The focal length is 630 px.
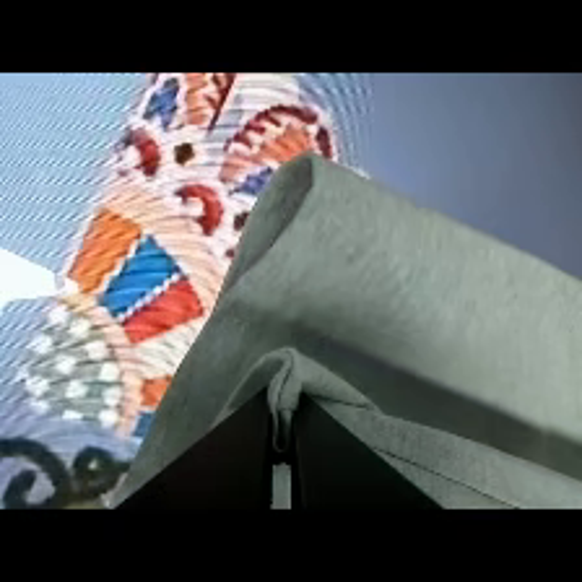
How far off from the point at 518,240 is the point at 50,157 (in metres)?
0.20

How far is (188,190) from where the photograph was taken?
0.24 meters

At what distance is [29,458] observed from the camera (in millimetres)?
238

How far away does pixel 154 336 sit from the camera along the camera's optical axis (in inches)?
9.56

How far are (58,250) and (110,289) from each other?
0.02 m

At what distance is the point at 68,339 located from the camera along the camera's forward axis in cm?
23.4

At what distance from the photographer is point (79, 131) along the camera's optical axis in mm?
221

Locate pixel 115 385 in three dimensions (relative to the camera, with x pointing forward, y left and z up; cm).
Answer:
(24.2, 6.1, -3.3)

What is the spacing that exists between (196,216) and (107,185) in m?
0.03

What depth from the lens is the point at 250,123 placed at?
0.777 feet

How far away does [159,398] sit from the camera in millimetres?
248

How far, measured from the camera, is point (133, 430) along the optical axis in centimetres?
24.8

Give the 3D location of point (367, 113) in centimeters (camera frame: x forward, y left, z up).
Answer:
(24.7, -3.8, 7.5)

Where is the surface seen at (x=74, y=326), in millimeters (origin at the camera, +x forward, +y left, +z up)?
(234, 74, -9)

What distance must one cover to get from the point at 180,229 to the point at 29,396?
0.276 ft

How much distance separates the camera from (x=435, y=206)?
0.862 ft

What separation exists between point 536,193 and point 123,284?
181 mm
